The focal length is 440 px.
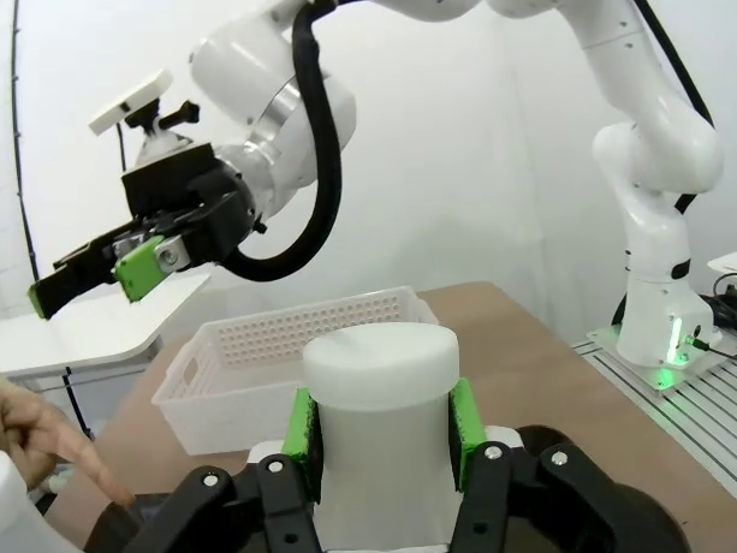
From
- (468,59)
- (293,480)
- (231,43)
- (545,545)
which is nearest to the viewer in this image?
(293,480)

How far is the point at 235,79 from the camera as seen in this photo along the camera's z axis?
36.2 cm

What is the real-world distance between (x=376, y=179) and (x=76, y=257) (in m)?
1.10

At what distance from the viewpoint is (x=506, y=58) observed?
120.7 cm

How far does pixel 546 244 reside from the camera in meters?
1.45

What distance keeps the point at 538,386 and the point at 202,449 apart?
33.5 centimetres

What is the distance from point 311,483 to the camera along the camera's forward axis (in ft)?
0.37

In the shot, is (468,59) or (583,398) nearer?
(583,398)

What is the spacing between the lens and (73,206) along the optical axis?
1.34m

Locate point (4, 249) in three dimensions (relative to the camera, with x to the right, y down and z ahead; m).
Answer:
(-1.611, -0.130, 1.443)

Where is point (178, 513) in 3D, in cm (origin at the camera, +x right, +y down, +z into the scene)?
(-4.4, 5.5, 8.5)

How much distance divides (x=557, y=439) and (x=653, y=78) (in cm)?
49.7

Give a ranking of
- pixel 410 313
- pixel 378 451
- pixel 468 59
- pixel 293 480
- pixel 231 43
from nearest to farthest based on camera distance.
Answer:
pixel 293 480
pixel 378 451
pixel 231 43
pixel 410 313
pixel 468 59

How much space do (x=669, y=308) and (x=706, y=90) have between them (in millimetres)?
1082

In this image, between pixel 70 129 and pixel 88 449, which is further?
pixel 70 129

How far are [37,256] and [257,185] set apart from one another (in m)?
1.62

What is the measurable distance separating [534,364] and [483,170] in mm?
974

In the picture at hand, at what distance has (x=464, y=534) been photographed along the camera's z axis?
0.08 meters

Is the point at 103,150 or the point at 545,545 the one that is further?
the point at 103,150

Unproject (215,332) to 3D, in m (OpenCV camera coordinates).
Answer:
(-0.203, 0.074, 0.552)

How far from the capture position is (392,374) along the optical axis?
117mm

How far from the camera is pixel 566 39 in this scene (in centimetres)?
112.0

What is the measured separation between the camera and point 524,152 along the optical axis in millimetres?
1291
